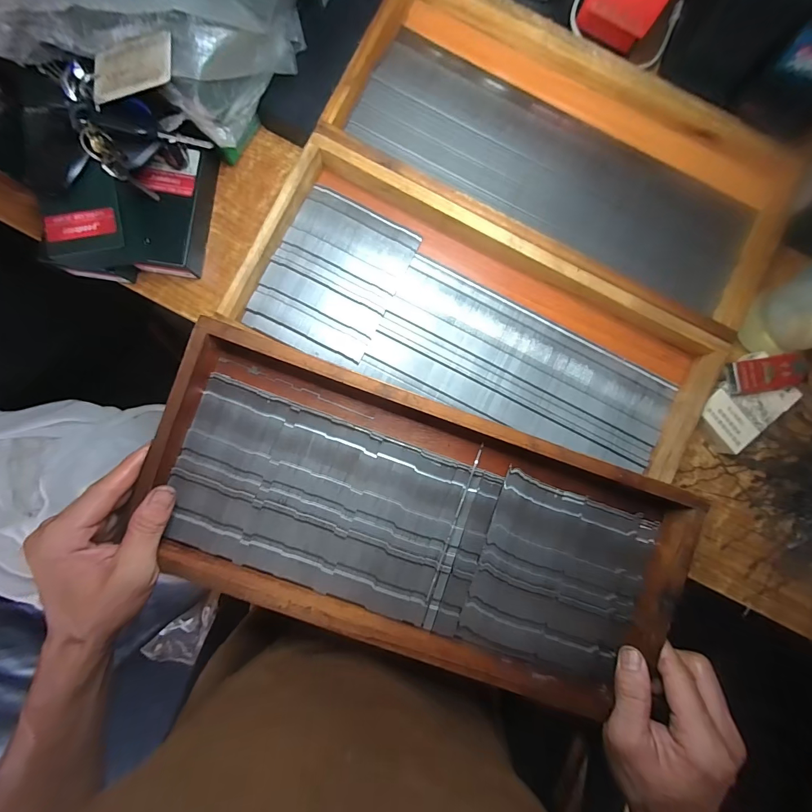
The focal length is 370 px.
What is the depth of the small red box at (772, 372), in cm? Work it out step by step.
Edges: (726, 378), (807, 370)
Actual size: about 7.5 cm
Size in pixels = sqrt((807 - 726)^2 + (378 - 370)^2) = 81 px
Distance = focal length * actual size / size in pixels = 370 * 7.5 / 81 = 34.3 cm
